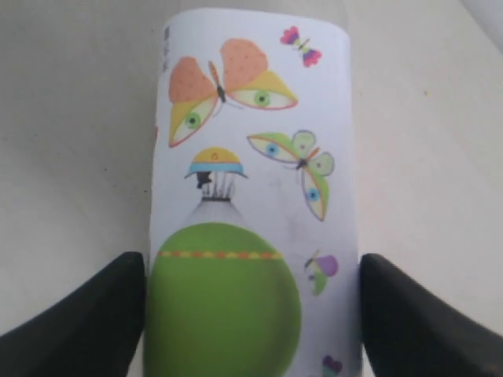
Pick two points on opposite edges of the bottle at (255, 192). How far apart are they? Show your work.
Physical size ≈ 5.7 cm
Edges: (152, 192), (352, 192)
Apparent size = 352 − 152 = 200 px
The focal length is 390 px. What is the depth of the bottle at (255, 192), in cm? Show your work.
Distance = focal length × physical size ÷ apparent size = 390 × 5.7 ÷ 200 = 11.1 cm
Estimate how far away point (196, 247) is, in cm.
10.0
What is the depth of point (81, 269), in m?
0.16
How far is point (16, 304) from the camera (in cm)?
15.1
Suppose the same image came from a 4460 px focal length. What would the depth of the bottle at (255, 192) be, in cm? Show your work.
Distance = focal length × physical size ÷ apparent size = 4460 × 5.7 ÷ 200 = 127.1 cm
